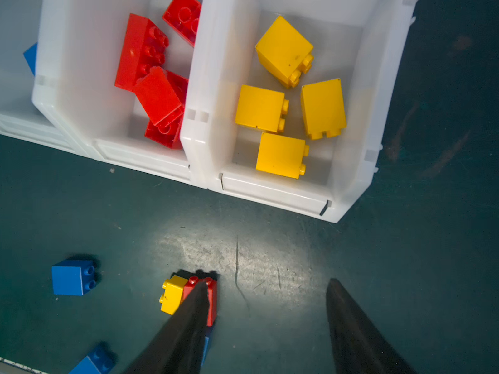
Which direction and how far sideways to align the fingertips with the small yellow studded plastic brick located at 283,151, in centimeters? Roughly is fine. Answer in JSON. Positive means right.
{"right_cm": 2}
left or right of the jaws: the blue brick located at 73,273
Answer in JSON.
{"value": "left"}
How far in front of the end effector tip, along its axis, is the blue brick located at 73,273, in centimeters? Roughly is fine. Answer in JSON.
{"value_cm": 10}
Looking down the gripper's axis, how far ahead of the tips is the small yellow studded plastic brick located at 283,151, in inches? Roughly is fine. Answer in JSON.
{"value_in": 4}
